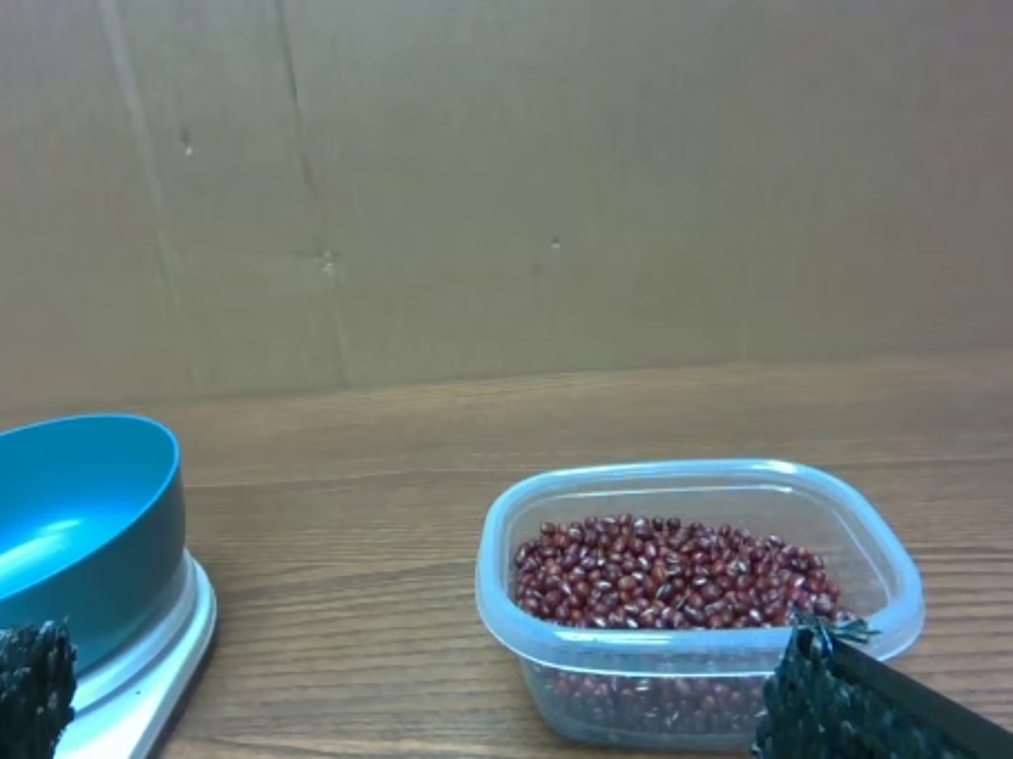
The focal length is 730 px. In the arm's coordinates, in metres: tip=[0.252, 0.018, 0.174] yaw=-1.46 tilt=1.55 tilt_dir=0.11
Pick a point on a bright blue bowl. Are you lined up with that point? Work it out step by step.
Bright blue bowl: at (21, 534)
Going straight down, the gripper lands: below the image
Offset right in the image ≈ -0.247 m
Offset up in the image ≈ 0.253 m
Image right, in the arm's axes = (cos(yaw), sin(yaw)) = (cos(-1.46), sin(-1.46)) = (0.111, -0.994)
Image up, in the arm's axes = (-sin(yaw), cos(yaw)) = (0.994, 0.111)
Move = offset right × image right + offset up × image up = -0.247 × (0.111, -0.994) + 0.253 × (0.994, 0.111) = (0.224, 0.274) m
New position = tip + move = (0.252, 0.018) + (0.224, 0.274) = (0.476, 0.292) m
Length of the move = √(0.224² + 0.274²) = 0.354 m
Lined up (within 0.02 m)? 0.354 ≥ 0.02, so no
